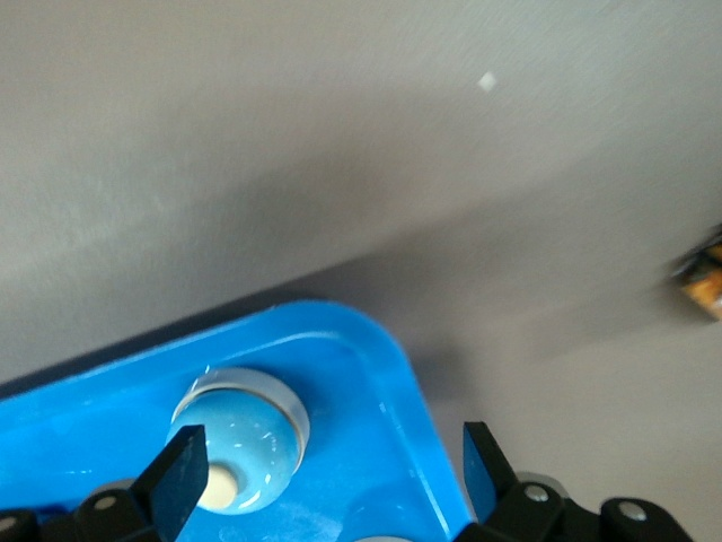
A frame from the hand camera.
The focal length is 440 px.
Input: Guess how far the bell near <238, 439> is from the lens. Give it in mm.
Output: about 180 millimetres
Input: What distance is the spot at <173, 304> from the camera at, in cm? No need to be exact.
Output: about 20 centimetres
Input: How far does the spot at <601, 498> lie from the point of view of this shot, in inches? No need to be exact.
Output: about 9 inches
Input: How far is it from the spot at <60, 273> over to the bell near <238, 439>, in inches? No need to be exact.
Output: about 4 inches
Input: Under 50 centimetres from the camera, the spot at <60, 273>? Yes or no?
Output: yes
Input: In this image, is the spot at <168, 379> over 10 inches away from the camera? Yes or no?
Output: no
